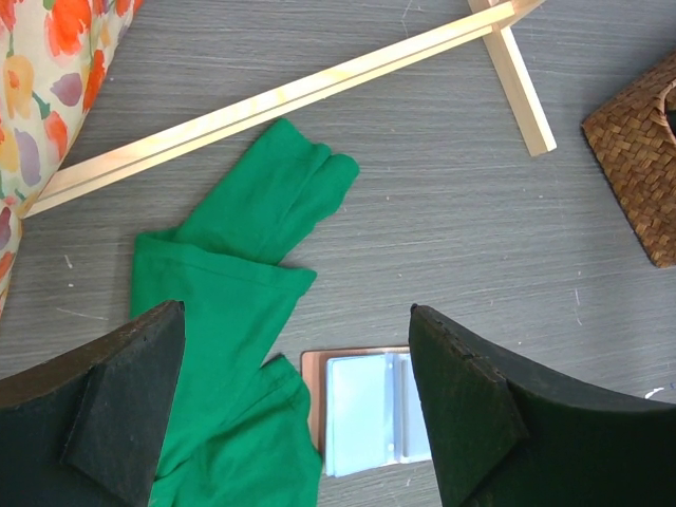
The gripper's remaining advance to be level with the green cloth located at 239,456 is 2.5 cm.
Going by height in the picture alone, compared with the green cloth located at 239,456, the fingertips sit higher.
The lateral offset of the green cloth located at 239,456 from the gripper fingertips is 4.7 cm to the left.
